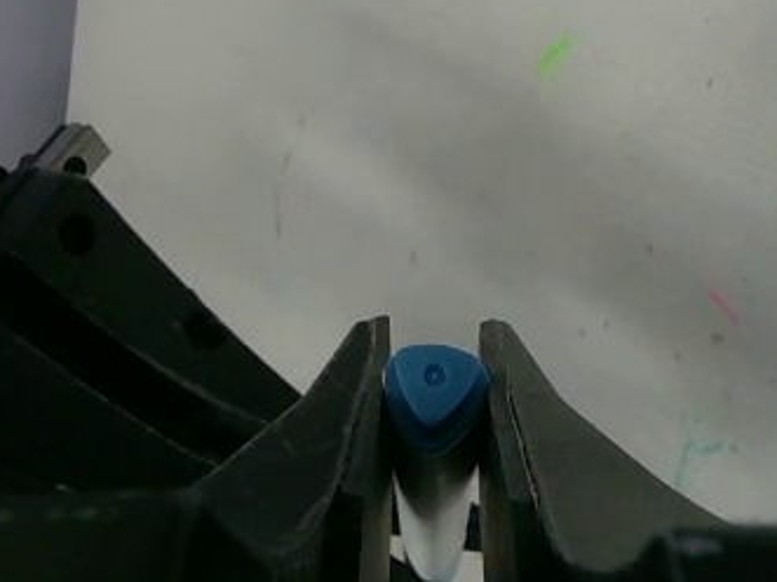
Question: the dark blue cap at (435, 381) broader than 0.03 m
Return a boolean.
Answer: False

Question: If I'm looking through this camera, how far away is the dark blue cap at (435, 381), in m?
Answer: Around 0.112 m.

